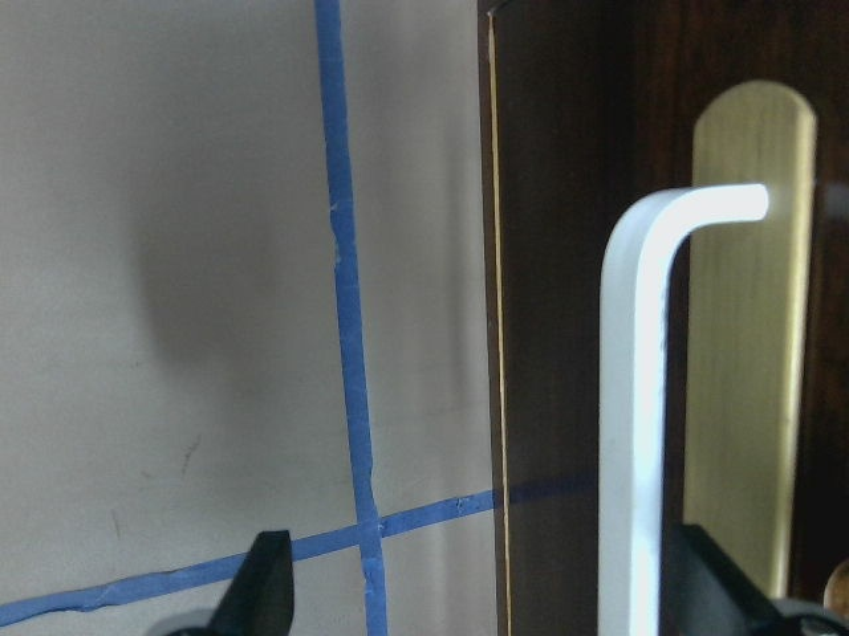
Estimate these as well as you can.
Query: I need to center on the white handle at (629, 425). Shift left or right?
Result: right
